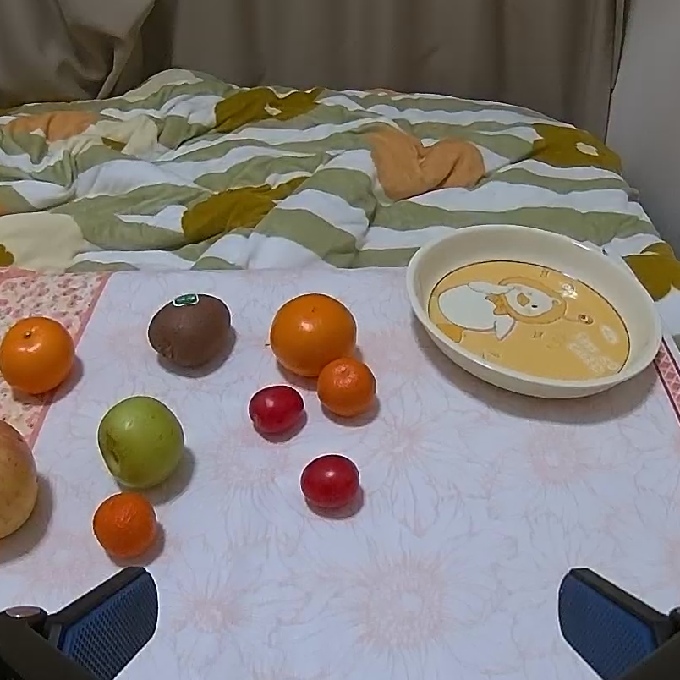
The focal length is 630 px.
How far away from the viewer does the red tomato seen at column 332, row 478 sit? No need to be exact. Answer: 354 mm.
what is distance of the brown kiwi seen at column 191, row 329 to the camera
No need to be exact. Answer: 421 mm.
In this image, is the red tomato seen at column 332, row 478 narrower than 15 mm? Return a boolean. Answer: False
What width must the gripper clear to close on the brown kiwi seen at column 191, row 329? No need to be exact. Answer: 57 mm.
